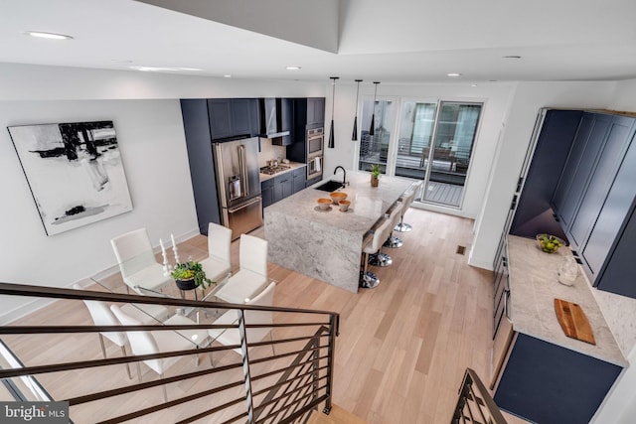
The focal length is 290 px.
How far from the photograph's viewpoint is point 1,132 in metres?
2.99

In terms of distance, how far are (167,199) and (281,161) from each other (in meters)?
2.74

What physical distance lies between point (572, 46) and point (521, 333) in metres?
2.25

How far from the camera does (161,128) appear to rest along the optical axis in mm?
4406

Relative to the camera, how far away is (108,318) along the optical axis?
2432 mm

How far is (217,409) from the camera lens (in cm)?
106

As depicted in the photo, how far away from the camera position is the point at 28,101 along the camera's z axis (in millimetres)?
3104

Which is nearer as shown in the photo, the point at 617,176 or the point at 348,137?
the point at 617,176

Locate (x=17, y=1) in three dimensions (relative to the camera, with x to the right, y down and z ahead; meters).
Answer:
(-0.58, -0.40, 0.56)

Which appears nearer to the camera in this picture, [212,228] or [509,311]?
[509,311]

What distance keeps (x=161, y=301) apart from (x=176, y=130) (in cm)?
448

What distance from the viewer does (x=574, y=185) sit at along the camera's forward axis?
2.70 metres

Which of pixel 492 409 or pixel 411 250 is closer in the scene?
pixel 492 409

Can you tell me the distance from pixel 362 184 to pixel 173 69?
358 centimetres

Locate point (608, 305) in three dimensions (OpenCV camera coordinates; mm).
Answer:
(2455, 789, 2453)

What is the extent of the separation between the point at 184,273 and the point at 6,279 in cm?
230

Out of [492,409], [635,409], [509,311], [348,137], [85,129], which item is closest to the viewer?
[492,409]

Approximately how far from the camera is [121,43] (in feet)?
3.58

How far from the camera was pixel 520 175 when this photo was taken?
3.86 metres

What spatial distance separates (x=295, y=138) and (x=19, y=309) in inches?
205

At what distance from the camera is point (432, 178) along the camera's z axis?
7.80m

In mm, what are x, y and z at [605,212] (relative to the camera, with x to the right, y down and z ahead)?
(1905, 7, 1923)

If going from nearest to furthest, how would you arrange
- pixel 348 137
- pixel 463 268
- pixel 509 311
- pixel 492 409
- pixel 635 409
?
1. pixel 492 409
2. pixel 635 409
3. pixel 509 311
4. pixel 463 268
5. pixel 348 137
